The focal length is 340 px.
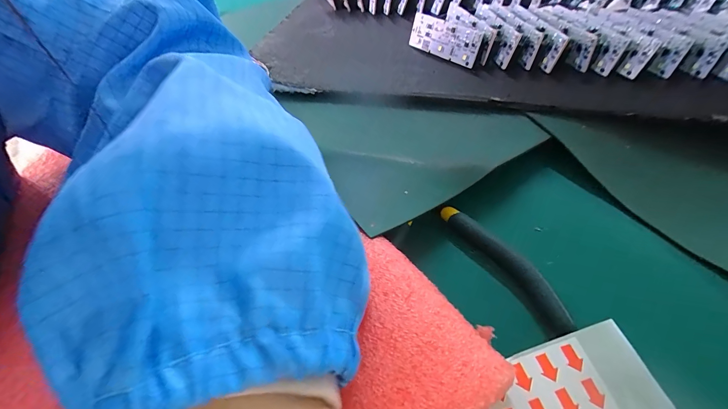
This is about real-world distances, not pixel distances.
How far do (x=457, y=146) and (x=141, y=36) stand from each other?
17.4 cm

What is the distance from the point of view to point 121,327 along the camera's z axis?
3.31 inches

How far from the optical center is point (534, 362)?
0.13 meters

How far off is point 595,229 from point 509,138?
0.231ft

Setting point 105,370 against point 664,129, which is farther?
point 664,129

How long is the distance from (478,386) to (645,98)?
21.4 cm

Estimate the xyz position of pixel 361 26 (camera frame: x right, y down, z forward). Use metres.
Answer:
(-0.002, -0.171, 0.326)

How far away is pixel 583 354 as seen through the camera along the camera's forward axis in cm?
12.6

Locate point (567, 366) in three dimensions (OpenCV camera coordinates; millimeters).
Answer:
(76, 60, 125)

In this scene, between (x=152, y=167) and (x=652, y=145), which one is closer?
(x=152, y=167)

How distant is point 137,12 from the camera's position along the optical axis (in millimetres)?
158

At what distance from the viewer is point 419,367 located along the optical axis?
119 mm

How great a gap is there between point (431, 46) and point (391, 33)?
0.06 meters

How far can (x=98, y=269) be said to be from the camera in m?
0.08

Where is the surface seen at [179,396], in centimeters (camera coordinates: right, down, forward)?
(-4.2, 4.3, 7.8)

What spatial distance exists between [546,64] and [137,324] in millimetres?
271

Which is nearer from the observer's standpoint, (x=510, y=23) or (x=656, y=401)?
(x=656, y=401)

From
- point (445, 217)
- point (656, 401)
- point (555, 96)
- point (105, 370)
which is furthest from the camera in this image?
point (555, 96)

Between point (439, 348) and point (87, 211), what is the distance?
0.11 meters

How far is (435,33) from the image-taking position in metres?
0.27

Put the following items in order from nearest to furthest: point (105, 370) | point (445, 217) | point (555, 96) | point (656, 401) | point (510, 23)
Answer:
point (105, 370) < point (656, 401) < point (445, 217) < point (555, 96) < point (510, 23)

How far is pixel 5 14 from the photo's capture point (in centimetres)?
14.6

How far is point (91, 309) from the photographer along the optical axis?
0.09 meters
